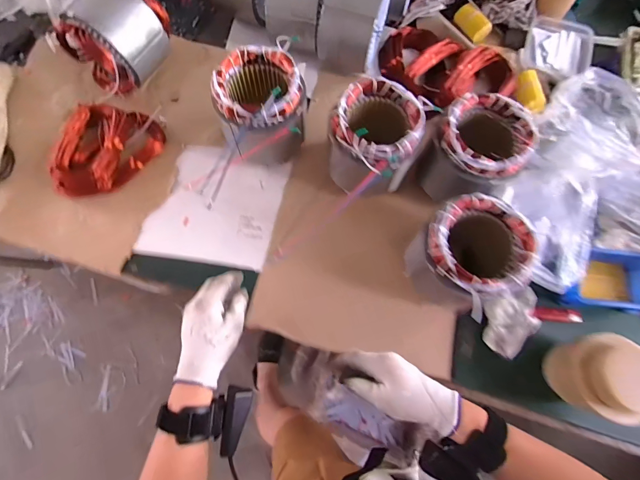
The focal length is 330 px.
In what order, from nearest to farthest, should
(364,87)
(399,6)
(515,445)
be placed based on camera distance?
(515,445) < (364,87) < (399,6)

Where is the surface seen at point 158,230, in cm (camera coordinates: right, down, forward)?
(-29.9, -1.8, 62.1)

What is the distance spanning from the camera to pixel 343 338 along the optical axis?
23.54 inches

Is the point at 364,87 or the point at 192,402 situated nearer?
the point at 192,402

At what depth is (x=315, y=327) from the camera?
597mm

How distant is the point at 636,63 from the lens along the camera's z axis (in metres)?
0.68

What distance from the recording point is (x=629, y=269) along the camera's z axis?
607 mm

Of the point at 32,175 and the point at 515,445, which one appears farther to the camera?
the point at 32,175

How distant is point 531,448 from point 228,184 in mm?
598

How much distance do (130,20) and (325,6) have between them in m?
0.36

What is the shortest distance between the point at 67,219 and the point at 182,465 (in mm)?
524

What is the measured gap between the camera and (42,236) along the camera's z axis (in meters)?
0.62

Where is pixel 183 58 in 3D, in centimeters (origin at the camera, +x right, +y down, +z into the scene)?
(-30.2, -40.2, 74.3)

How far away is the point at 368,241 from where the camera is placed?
24.50 inches

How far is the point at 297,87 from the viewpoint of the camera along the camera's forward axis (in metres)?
0.54

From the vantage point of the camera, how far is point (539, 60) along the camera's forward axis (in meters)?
0.72

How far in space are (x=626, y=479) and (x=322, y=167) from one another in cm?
141.1

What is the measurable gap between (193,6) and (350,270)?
0.73 metres

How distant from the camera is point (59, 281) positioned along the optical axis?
1.39 m

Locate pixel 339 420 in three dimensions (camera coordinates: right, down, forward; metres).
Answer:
(0.066, 0.599, 1.110)

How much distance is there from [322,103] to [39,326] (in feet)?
4.75

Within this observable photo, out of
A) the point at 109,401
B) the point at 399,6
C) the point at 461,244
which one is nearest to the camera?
the point at 461,244

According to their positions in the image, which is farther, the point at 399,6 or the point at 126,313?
the point at 126,313
